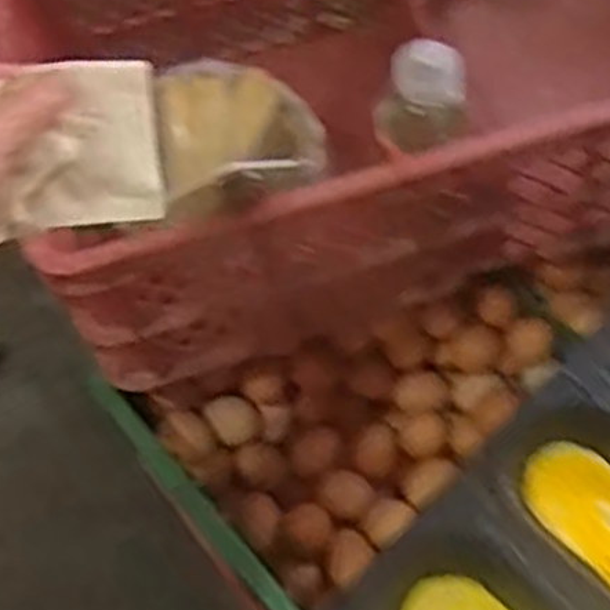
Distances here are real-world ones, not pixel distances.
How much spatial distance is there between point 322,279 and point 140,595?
2.356 feet

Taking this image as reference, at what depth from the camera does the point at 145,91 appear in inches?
20.46

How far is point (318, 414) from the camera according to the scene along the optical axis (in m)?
0.90

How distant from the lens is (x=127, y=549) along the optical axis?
1341 mm

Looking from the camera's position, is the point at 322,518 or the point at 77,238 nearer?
the point at 77,238

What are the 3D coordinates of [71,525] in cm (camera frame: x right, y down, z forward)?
(-29.5, 27.7, 135.0)

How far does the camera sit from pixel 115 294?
0.69 m

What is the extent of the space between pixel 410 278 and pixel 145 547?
702mm

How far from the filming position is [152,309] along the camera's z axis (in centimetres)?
72.9

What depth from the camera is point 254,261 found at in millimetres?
723

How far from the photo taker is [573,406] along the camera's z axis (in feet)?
1.70

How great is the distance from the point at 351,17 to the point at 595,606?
0.64 metres

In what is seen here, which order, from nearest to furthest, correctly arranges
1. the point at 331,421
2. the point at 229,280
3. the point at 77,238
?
the point at 77,238, the point at 229,280, the point at 331,421

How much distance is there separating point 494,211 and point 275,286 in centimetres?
17.5

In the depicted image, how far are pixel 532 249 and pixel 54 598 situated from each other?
2.689 feet

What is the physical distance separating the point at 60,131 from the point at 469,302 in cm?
47.9

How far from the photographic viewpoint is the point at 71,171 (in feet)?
1.61

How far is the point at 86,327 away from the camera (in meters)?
0.73

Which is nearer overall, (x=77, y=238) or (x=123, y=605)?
(x=77, y=238)

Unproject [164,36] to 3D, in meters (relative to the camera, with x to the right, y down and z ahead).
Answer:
(-0.131, -0.251, 0.931)

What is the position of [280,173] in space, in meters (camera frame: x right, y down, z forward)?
(-0.017, -0.095, 0.720)

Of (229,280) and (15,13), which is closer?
(229,280)

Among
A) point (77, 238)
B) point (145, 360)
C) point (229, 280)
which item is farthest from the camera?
point (145, 360)
